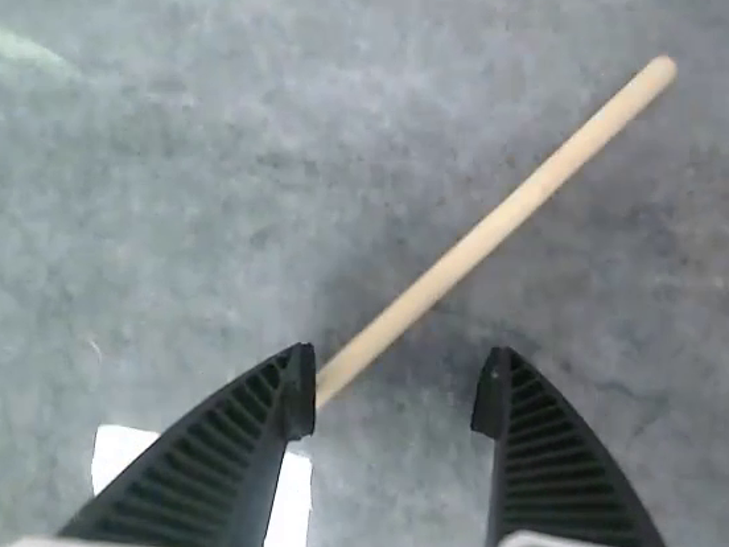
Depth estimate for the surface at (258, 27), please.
14.3 centimetres

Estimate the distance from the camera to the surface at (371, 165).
14.2 centimetres

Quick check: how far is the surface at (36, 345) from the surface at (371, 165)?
10.2 centimetres

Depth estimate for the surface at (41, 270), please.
15.7 centimetres

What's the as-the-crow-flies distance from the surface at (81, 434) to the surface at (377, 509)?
8.0 centimetres

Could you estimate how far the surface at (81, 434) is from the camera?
15.9 centimetres

